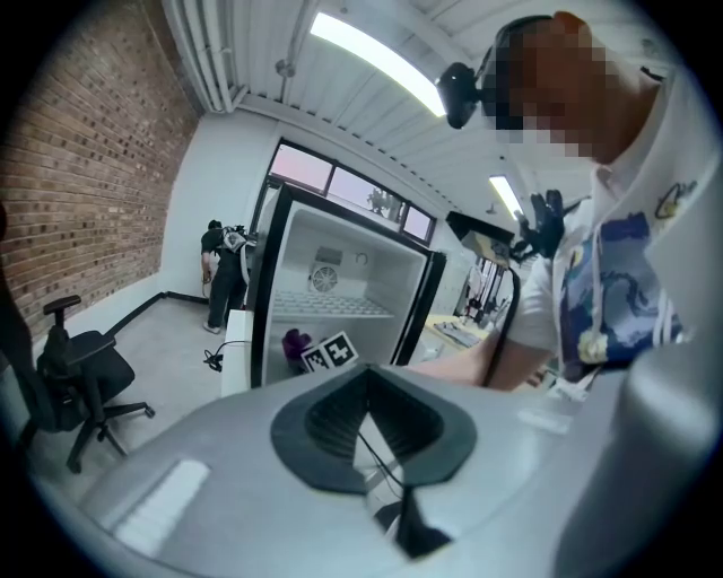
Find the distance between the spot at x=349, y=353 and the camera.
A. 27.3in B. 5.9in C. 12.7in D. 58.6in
C.
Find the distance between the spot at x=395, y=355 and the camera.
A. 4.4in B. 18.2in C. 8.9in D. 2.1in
B.
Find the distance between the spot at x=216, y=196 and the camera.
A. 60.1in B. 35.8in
A.
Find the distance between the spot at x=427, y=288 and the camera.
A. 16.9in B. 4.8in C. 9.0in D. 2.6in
A.
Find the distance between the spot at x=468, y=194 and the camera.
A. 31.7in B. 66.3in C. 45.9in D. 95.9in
D.
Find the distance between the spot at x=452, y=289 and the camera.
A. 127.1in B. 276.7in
A.
